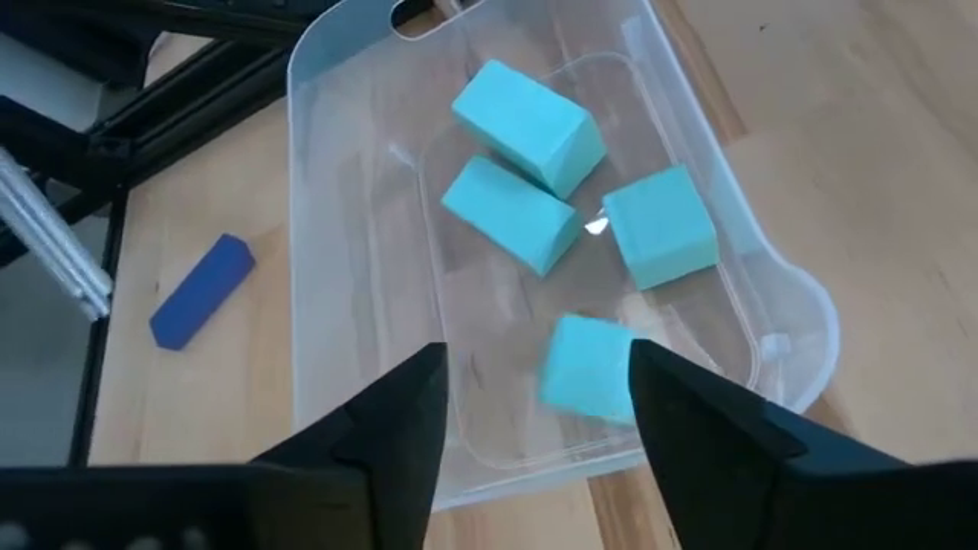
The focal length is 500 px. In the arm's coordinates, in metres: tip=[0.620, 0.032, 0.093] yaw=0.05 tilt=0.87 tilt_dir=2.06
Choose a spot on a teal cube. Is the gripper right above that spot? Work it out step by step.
Teal cube: pixel (527, 122)
Going straight down, the gripper lands at: (612, 400)
Offset right in the image: about -0.023 m
Offset up in the image: about 0.111 m
Image right, in the arm's axes = (cos(yaw), sin(yaw)) = (cos(0.05), sin(0.05)) = (0.999, 0.050)
Image up, in the arm's axes = (-sin(yaw), cos(yaw)) = (-0.050, 0.999)
Move = offset right * image right + offset up * image up = -0.023 * (0.999, 0.050) + 0.111 * (-0.050, 0.999) = (-0.029, 0.110) m
Target = tip + move = (0.620, 0.032) + (-0.029, 0.110) = (0.591, 0.142) m
Distance to move = sqrt((-0.029)^2 + 0.110^2) = 0.114 m
Lined up (within 0.02 m)? 0.114 >= 0.02, so no
